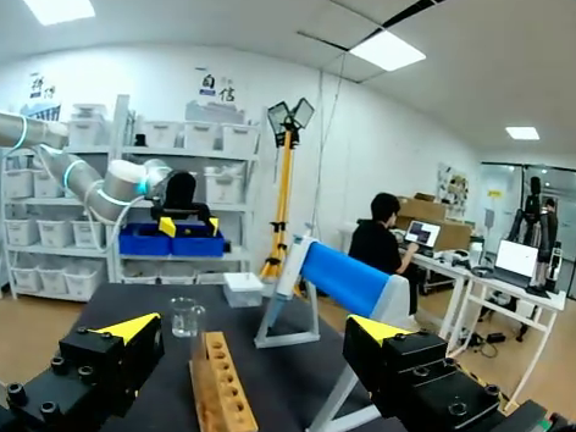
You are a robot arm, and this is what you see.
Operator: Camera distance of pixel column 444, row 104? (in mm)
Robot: Estimated at 3046 millimetres.
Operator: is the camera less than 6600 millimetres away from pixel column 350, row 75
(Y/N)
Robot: Y
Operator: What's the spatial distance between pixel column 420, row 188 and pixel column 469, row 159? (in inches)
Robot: About 80 inches, straight-line.
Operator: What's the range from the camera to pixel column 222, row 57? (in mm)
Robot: Approximately 2297 millimetres.
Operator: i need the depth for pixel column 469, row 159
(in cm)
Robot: About 433 centimetres.
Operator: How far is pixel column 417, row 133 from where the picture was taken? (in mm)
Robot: Depth: 3538 millimetres.
